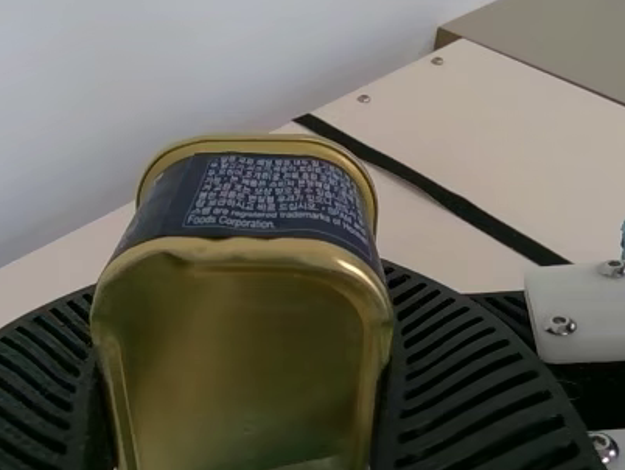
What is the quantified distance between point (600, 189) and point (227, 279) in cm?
56.3

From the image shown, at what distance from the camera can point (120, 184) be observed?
1.880ft

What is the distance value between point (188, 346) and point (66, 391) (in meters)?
0.021

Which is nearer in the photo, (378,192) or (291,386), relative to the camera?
(291,386)

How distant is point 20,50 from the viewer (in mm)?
451

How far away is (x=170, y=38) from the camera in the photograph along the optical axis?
53.8 cm

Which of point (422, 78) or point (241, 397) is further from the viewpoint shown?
point (422, 78)

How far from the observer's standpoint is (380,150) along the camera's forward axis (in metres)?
0.596

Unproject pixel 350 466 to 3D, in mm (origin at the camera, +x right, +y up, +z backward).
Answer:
(7, -41, -105)

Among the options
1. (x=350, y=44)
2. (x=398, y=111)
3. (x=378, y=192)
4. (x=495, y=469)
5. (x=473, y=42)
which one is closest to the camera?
(x=495, y=469)

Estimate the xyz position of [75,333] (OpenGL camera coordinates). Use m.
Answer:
(-0.043, -0.018, -0.108)

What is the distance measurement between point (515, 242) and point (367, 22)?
0.338m

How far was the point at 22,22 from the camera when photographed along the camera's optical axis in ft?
1.453

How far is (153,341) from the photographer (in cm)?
9.7

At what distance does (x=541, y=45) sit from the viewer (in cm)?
79.0

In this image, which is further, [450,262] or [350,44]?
[350,44]

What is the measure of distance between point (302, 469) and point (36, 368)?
0.049 meters

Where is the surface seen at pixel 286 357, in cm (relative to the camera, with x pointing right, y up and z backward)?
(-0.4, -2.0, -9.9)

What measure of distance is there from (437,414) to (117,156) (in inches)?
20.40

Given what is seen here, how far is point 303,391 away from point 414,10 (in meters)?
0.743

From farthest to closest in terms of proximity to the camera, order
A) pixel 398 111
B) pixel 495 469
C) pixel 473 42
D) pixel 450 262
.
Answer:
pixel 473 42
pixel 398 111
pixel 450 262
pixel 495 469

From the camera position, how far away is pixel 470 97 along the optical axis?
68.2 centimetres

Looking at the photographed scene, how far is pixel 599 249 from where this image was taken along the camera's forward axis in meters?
0.516
